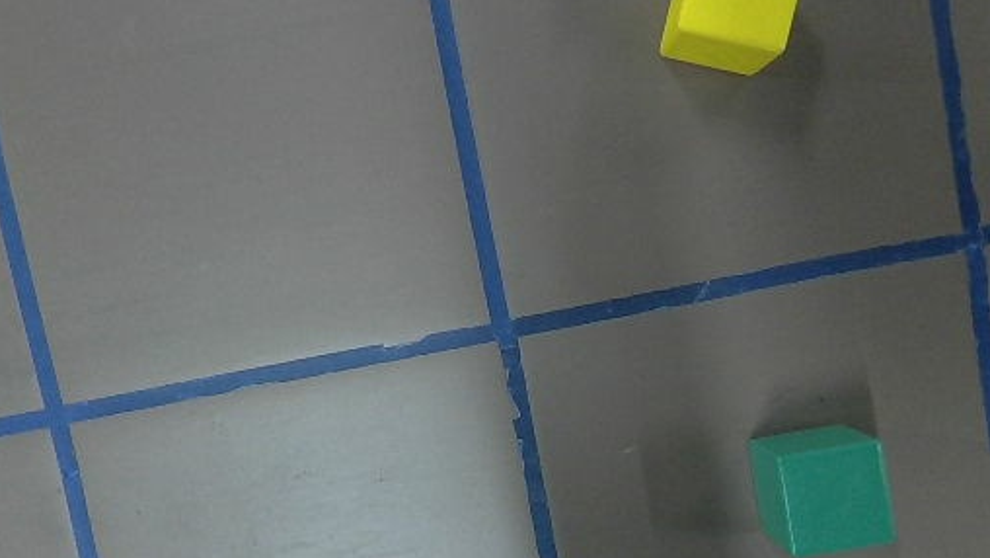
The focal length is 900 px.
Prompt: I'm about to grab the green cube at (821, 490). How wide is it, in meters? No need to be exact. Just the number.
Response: 0.06

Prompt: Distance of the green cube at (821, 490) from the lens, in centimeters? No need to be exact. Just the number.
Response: 42

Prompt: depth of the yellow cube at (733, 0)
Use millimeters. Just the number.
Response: 399

